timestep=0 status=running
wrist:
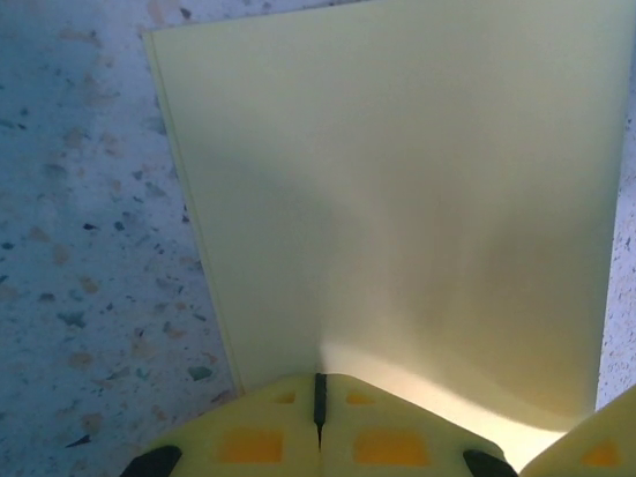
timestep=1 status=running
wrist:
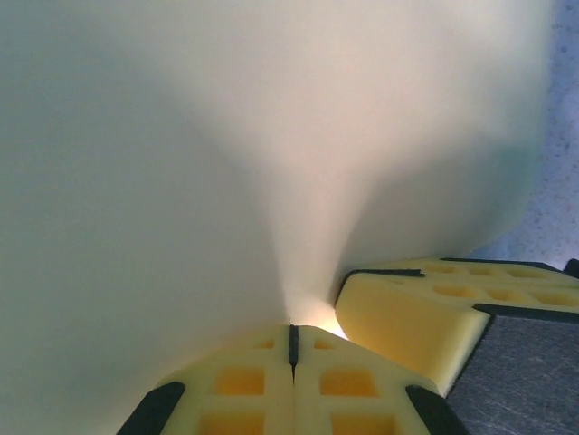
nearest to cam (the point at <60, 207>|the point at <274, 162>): The point at <60, 207>.
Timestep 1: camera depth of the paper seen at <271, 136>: 84 mm.
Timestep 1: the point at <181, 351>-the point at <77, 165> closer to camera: The point at <77, 165>.
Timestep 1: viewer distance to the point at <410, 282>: 97 mm.
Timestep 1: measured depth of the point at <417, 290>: 90 mm.
